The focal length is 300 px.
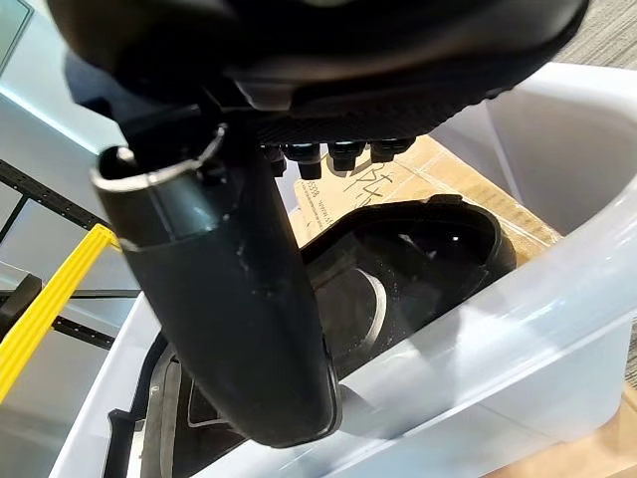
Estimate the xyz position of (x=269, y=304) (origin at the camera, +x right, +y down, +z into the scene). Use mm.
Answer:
(-9, 11, 61)

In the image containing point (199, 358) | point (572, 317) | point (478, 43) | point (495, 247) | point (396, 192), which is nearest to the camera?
point (478, 43)

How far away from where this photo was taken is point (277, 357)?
66 millimetres

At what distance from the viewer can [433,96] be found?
56mm

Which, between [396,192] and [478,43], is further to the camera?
[396,192]

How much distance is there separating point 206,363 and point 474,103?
0.08 meters

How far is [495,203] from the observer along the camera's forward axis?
19.4cm

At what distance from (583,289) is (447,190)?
0.14 meters

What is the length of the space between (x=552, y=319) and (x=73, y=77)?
131mm

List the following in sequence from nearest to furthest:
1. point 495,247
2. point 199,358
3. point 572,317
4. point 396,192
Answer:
point 199,358
point 572,317
point 495,247
point 396,192

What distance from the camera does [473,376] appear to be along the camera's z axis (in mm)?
98

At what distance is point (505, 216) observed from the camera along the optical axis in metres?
0.18

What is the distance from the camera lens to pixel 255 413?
7.2cm

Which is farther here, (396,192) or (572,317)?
(396,192)

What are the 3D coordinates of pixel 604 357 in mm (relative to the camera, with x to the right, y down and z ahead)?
(115, 44, 119)

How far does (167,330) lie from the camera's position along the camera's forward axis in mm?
63

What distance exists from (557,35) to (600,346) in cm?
12.2

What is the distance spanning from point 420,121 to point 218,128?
0.04 metres

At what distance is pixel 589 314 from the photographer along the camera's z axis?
92 mm

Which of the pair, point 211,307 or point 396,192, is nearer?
point 211,307

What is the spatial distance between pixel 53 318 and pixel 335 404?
0.78m

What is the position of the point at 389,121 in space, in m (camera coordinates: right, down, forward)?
(0.016, -0.028, 0.067)

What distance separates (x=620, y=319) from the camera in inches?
3.57
